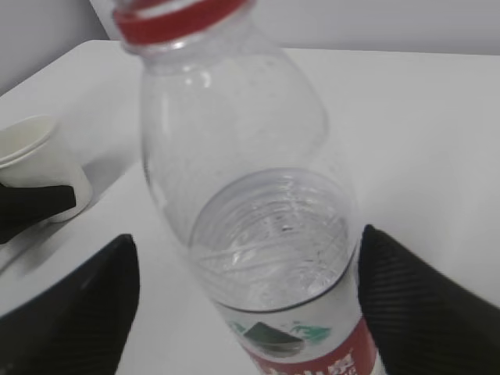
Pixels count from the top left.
How far is the cup near (35, 160) displaced sideways from the gripper fingers?
Left by 186 mm.

How far does the arm still need to advance before the fingertips are even with the cup near (35, 160)?
About 225 mm.

